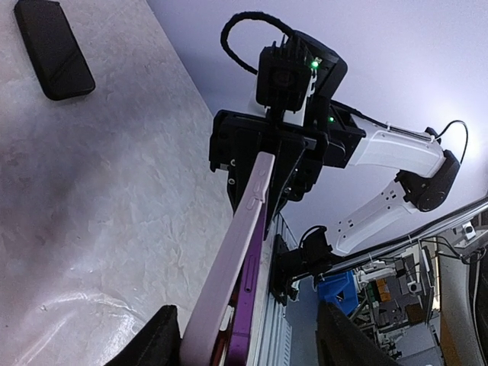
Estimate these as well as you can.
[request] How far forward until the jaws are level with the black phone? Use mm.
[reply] 206
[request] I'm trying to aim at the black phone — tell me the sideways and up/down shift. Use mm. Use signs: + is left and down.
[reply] 212, -114
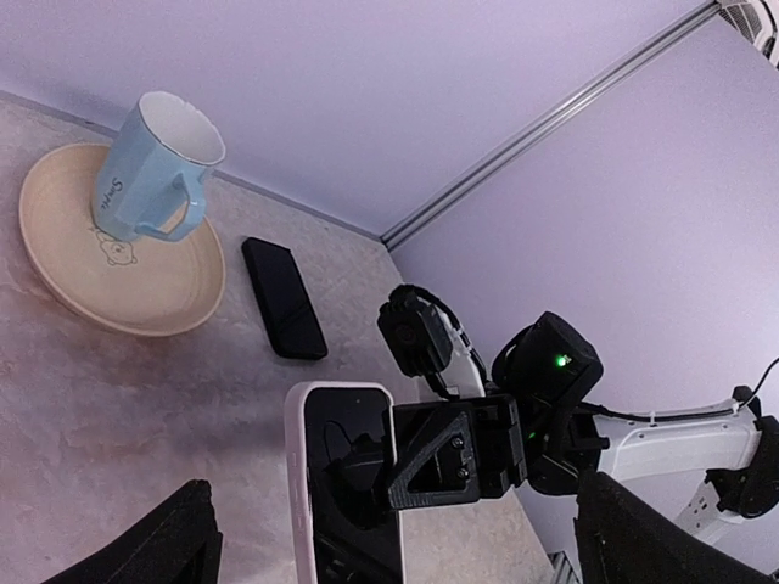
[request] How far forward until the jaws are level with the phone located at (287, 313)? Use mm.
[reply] 333
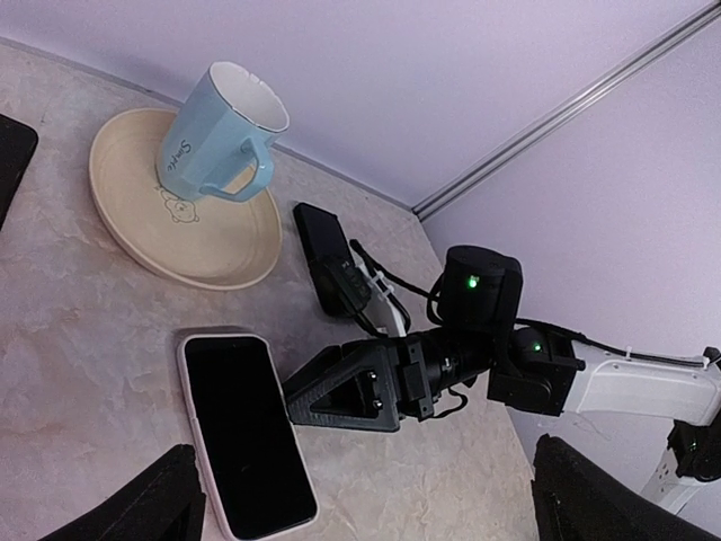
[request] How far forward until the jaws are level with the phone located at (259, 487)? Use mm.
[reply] 86
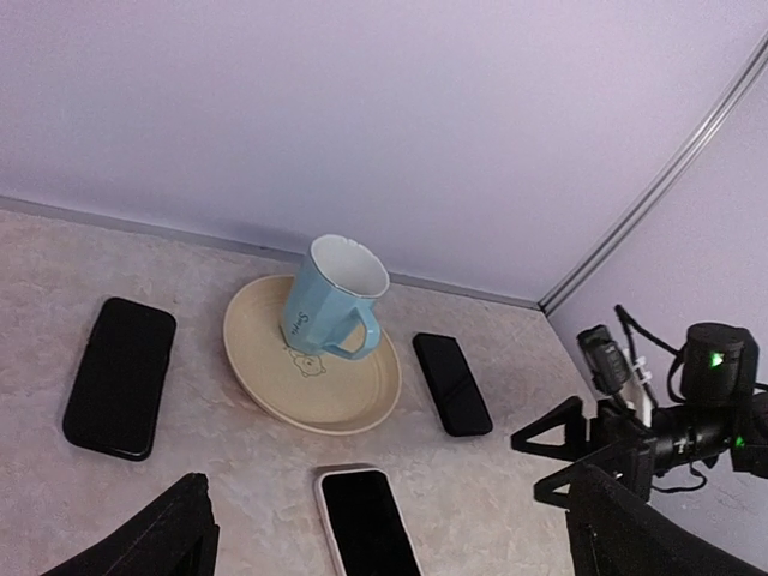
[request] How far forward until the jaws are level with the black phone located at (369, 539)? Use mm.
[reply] 130
